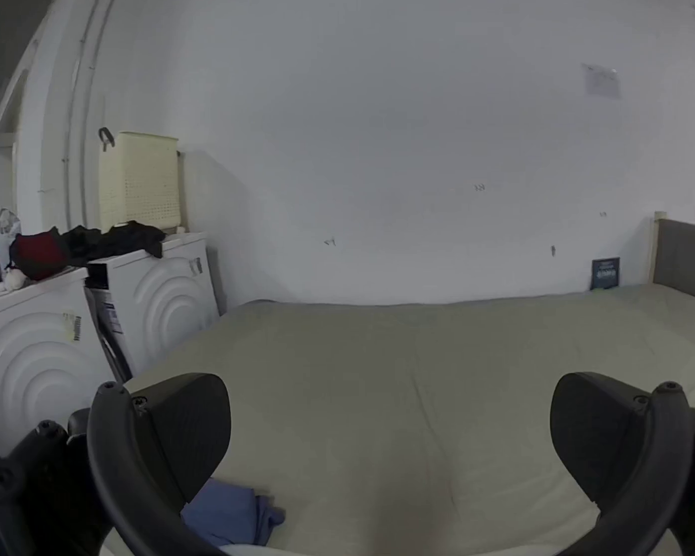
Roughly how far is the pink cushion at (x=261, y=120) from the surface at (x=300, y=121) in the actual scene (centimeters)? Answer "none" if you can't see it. none
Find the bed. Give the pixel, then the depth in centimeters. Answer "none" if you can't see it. (x=429, y=371), 69.8cm
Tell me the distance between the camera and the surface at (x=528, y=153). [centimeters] approximately 92.3cm
